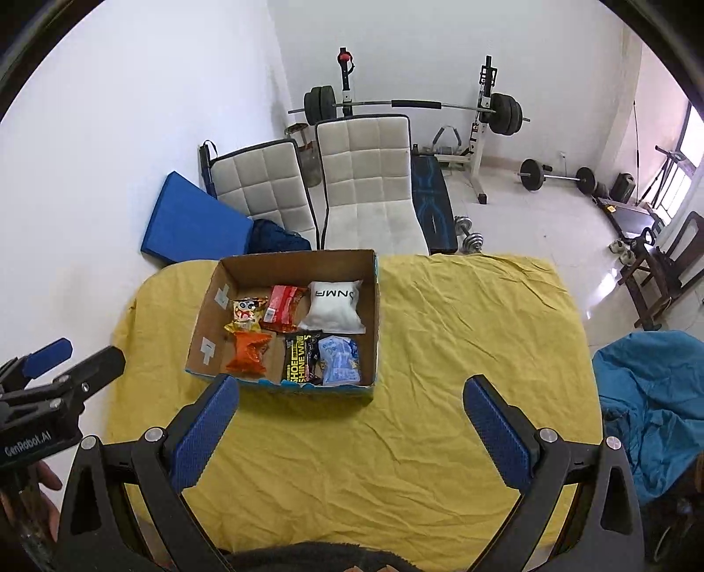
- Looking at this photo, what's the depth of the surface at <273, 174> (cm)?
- It's about 92.3 cm away.
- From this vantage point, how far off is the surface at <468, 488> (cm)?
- The surface at <468, 488> sits about 34.1 cm away.
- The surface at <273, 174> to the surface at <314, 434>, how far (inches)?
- It's about 35.2 in.
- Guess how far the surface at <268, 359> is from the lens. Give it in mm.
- The surface at <268, 359> sits about 501 mm away.
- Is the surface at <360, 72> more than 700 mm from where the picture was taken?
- Yes.
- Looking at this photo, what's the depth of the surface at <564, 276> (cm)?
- About 133.4 cm.
